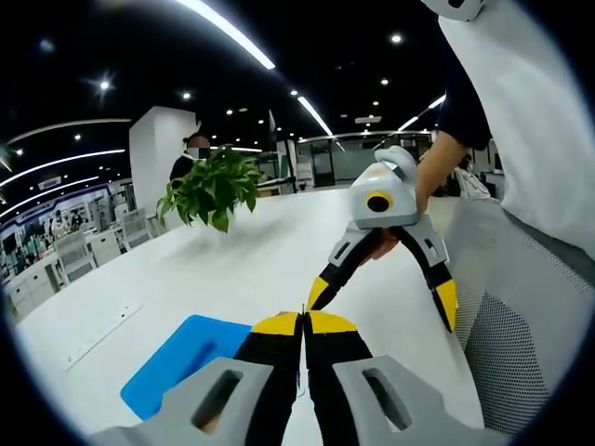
**At what distance from the camera does the point at (291, 95) appear? Report lengths in metres. Answer in JSON.**
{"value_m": 3.496}

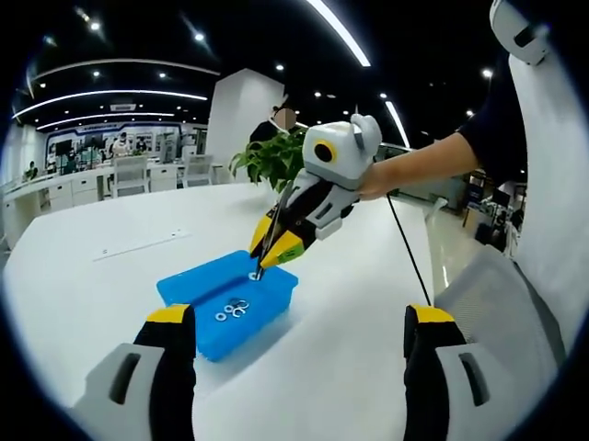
**At what distance from the camera does the point at (174, 157) appear? Report lengths in metres. Answer in JSON.**
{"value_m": 2.758}

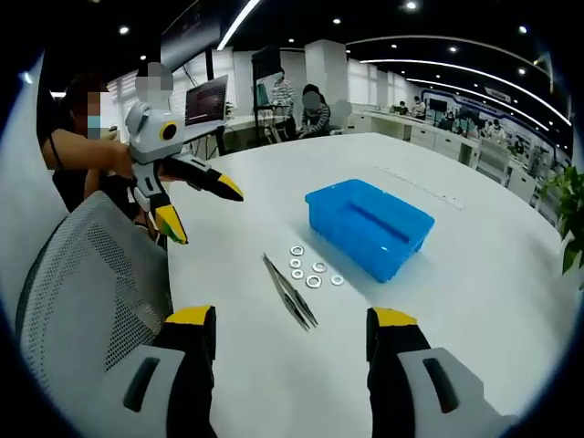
**At what distance from the camera does the point at (373, 298) appear? Report lengths in metres. Answer in JSON.**
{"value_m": 0.195}

